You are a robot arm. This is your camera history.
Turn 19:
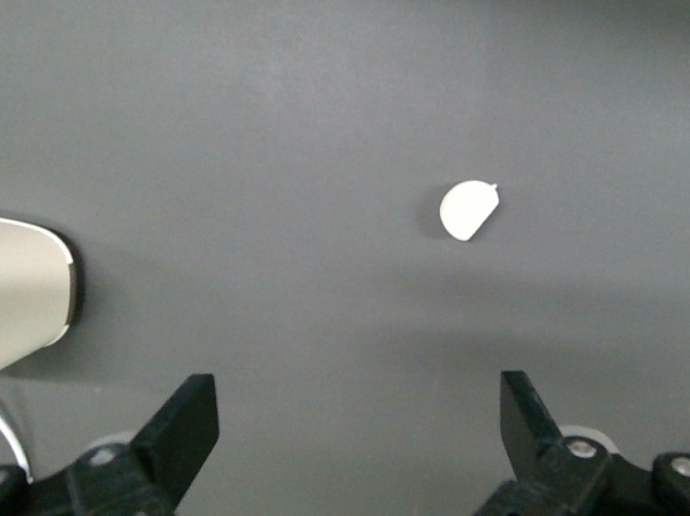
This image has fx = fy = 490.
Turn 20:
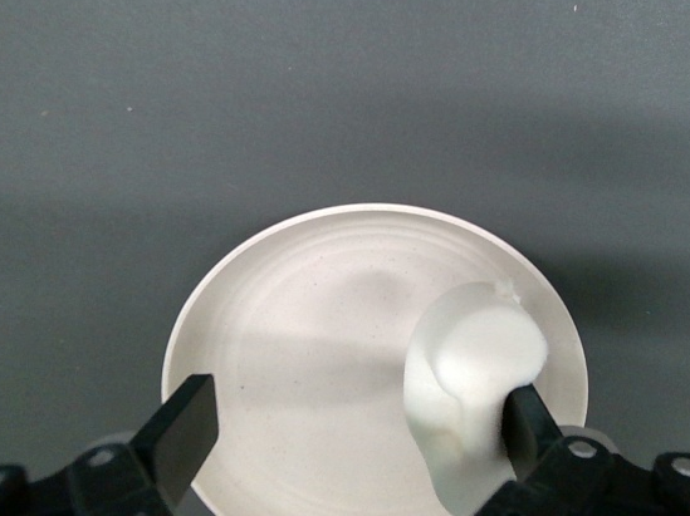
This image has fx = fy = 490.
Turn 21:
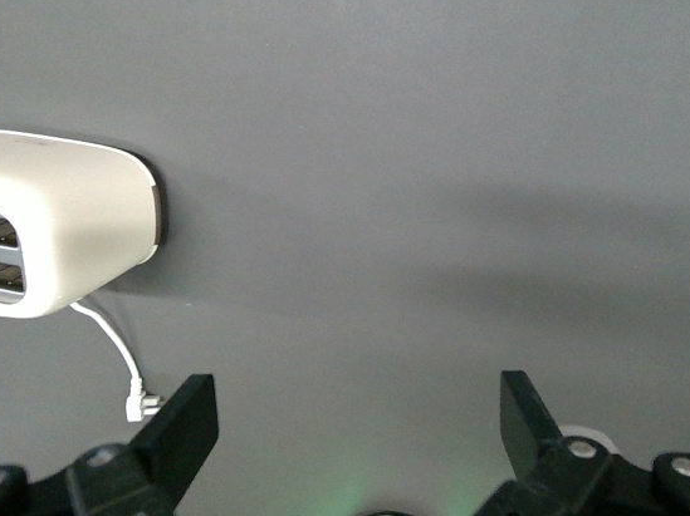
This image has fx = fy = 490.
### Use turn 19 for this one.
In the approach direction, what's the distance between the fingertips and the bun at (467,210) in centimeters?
32.7 cm.

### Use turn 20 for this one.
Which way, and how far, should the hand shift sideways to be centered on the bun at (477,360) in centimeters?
Right 3.5 cm.

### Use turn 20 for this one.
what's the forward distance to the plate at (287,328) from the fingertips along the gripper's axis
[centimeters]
7.7 cm.

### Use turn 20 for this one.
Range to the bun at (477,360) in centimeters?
14.2 cm.

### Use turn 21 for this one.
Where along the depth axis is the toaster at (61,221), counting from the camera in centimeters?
40.9 cm.

